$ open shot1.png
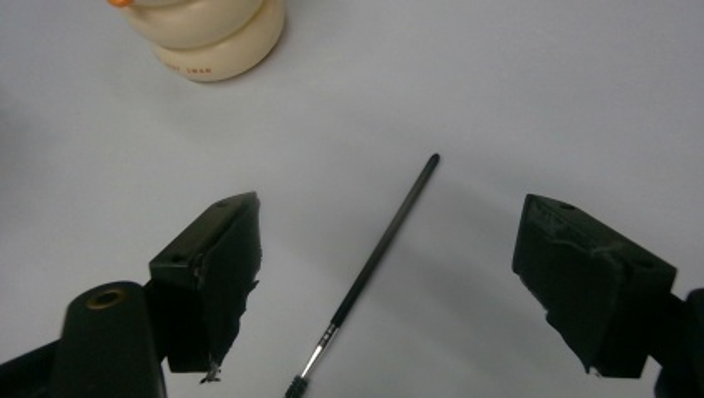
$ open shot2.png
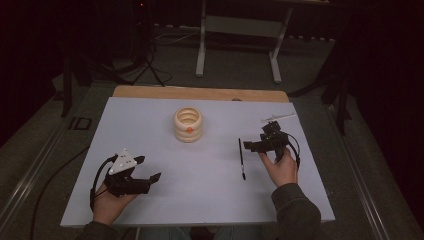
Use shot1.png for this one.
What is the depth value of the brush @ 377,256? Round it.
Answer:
20 centimeters.
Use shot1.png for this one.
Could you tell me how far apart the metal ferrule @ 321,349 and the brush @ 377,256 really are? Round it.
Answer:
6 centimeters.
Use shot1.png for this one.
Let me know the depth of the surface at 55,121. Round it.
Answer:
28 centimeters.
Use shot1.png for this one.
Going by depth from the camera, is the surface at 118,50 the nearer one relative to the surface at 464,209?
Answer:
No.
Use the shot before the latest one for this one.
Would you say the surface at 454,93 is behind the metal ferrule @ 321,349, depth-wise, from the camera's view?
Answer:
Yes.
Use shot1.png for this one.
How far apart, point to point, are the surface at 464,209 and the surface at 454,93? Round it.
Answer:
8 centimeters.
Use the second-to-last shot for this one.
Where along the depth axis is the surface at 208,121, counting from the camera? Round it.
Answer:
26 centimeters.
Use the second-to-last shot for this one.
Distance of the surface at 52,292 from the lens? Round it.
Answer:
22 centimeters.
